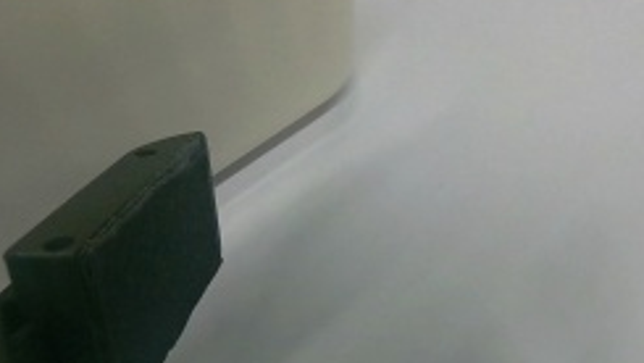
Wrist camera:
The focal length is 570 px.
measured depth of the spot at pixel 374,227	0.155 meters
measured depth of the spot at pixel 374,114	0.180 meters
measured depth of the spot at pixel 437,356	0.130 meters
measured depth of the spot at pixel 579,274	0.137 meters
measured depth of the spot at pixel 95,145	0.140 meters
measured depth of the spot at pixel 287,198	0.164 meters
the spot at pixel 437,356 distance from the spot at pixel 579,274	0.043 meters
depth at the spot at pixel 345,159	0.171 meters
